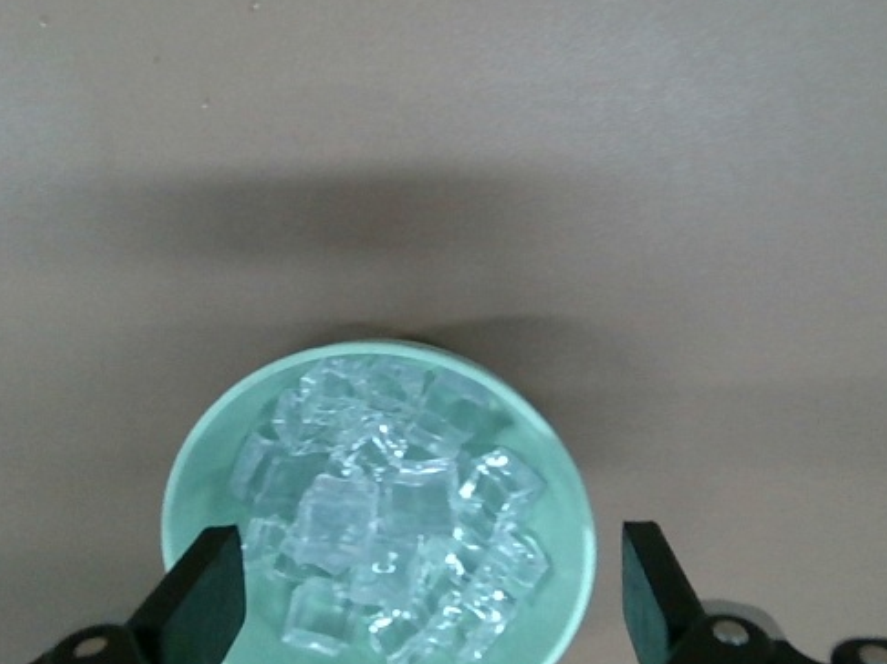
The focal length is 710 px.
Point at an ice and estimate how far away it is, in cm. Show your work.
Pixel: (318, 619)
Opposite edges: (312, 649), (331, 582)
Size in pixels = √((331 − 312)² + (649 − 582)²) = 70 px
Real size ≈ 2.4 cm
Depth = focal length × real size / size in pixels = 710 × 2.4 / 70 = 24.3 cm
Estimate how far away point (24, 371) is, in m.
0.267
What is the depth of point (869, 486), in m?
0.265
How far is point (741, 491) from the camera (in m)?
0.266
